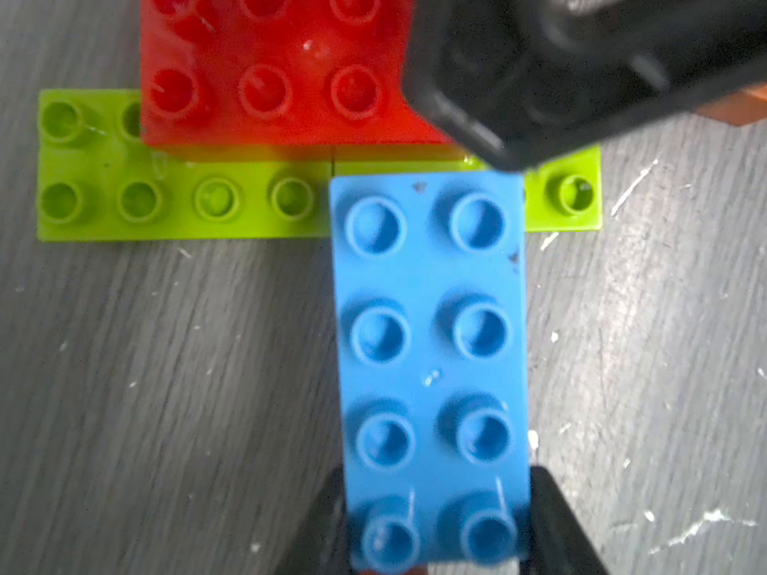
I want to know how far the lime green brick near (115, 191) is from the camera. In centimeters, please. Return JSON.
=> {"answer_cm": 10.2}
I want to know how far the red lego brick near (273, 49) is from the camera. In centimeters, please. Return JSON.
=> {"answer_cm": 8.7}
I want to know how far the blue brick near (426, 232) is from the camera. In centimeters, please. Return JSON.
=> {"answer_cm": 7.8}
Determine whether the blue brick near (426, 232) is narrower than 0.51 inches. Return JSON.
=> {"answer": false}
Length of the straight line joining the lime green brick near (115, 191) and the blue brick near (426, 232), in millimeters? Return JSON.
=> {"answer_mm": 73}
